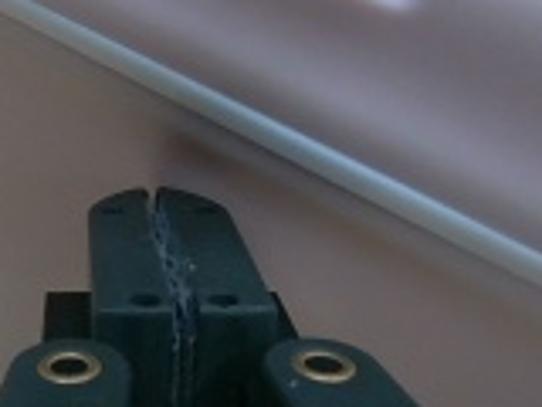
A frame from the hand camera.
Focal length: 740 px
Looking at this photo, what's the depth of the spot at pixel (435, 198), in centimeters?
9.5 centimeters
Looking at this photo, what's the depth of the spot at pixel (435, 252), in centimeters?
10.1 centimeters
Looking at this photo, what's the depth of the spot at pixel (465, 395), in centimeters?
11.8 centimeters
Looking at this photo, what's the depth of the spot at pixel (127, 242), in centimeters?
9.7 centimeters
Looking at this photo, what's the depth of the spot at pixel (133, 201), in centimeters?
11.0 centimeters
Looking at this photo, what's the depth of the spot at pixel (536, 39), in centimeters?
10.0 centimeters
